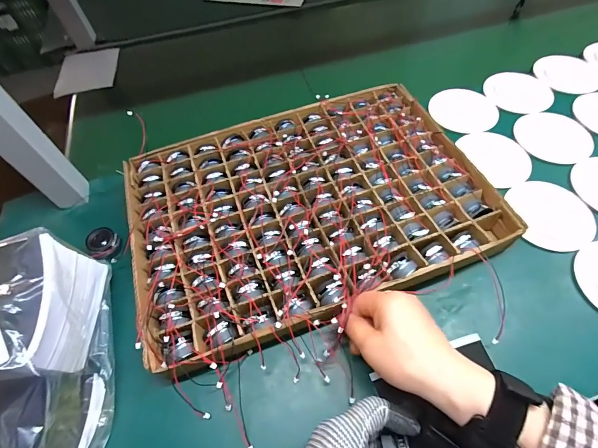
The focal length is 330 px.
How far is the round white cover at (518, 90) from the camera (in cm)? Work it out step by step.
Opposite edges: (482, 88), (554, 97)
True size ≈ 11.8 cm
Size in the image = √((554 − 482)² + (97 − 88)²) = 73 px
Depth = focal length × true size ÷ size in the image = 330 × 11.8 ÷ 73 = 53.3 cm
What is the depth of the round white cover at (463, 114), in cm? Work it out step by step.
Opposite edges: (428, 111), (498, 111)
True size ≈ 11.2 cm
Size in the image = 498 − 428 = 70 px
Depth = focal length × true size ÷ size in the image = 330 × 11.2 ÷ 70 = 52.8 cm
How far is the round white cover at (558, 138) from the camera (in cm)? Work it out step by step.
Opposite edges: (512, 128), (594, 146)
True size ≈ 12.3 cm
Size in the image = √((594 − 512)² + (146 − 128)²) = 84 px
Depth = focal length × true size ÷ size in the image = 330 × 12.3 ÷ 84 = 48.3 cm
